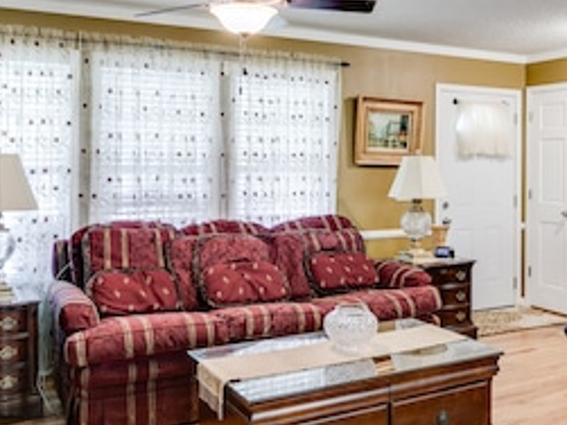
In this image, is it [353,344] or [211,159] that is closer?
[353,344]

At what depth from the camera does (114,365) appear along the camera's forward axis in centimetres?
362

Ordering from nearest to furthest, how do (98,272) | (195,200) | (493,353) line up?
(493,353) → (98,272) → (195,200)

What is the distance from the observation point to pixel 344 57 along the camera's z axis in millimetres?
5427

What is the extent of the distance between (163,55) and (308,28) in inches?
45.6

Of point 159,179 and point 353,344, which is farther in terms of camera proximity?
point 159,179

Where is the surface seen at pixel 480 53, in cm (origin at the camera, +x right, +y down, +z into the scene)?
(178, -144, 601)

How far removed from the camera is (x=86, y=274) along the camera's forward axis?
4.22 metres

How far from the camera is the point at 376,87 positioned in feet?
18.4

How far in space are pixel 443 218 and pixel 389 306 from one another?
1902 millimetres

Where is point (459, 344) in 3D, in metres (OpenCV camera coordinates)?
(0.84, 0.61, 3.34)

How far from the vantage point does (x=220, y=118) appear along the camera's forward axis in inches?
193

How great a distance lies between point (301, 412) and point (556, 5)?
2.99 m

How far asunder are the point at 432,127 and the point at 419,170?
891 millimetres

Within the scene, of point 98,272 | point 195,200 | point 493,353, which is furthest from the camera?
point 195,200

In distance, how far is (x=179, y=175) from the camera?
480 cm

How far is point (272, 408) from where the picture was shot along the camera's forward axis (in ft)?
9.02

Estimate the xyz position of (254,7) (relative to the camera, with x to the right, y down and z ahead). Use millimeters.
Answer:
(-126, -903, 2975)

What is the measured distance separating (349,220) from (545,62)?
2532 mm

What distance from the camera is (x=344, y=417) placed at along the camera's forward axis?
290 centimetres

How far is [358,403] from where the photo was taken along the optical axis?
2922mm

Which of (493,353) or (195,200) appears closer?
(493,353)

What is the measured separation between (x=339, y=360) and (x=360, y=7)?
1564mm
